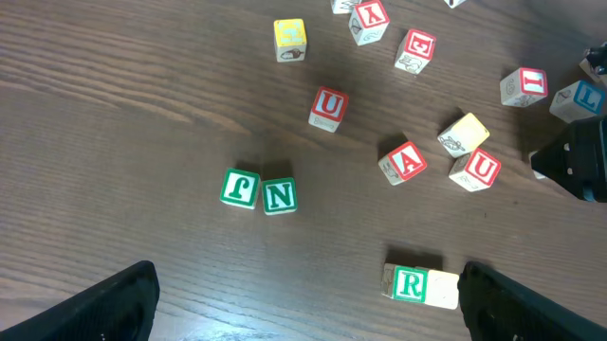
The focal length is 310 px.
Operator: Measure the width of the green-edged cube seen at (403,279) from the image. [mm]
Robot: Close to 38 millimetres.
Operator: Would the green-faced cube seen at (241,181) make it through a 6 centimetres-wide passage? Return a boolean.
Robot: true
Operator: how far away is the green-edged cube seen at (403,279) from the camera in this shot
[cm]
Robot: 27.0 centimetres.
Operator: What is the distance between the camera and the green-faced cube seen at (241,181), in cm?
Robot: 27.3 centimetres from the camera.
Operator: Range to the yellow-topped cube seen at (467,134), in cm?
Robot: Its depth is about 30.3 centimetres.
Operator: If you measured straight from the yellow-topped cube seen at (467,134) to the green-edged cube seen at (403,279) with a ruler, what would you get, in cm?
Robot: About 15.5 centimetres, straight-line.
